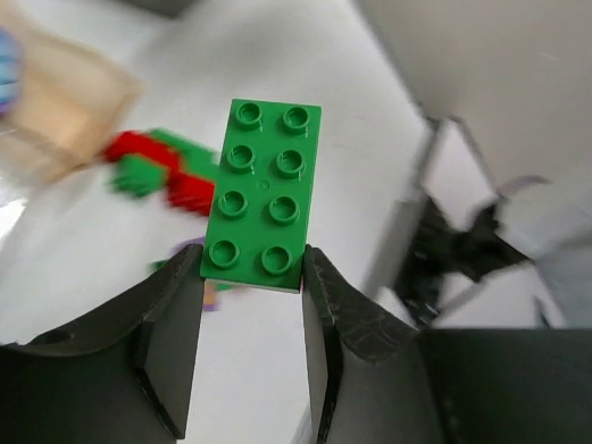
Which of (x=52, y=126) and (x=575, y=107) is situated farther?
(x=575, y=107)

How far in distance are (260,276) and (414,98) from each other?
0.69 metres

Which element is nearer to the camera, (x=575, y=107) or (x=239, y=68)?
(x=239, y=68)

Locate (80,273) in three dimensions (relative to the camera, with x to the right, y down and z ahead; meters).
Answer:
(-0.161, 0.038, 0.325)

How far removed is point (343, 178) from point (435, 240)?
0.563 feet

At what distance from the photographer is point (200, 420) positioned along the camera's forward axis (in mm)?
376

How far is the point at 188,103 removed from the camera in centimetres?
41.9

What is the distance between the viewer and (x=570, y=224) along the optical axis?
49.2 cm

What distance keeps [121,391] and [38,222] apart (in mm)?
290

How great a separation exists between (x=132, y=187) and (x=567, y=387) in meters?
0.34

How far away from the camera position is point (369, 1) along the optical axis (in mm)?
735

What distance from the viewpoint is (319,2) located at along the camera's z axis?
1.987ft

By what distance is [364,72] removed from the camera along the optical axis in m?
0.66

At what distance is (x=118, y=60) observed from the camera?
374 mm

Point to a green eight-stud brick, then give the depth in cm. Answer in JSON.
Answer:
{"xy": [260, 192], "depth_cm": 14.4}

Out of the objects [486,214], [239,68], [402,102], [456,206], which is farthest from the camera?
[456,206]

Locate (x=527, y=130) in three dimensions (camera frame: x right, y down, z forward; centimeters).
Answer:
(40.7, -16.2, 79.9)

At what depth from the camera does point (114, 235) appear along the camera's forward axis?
1.140 ft
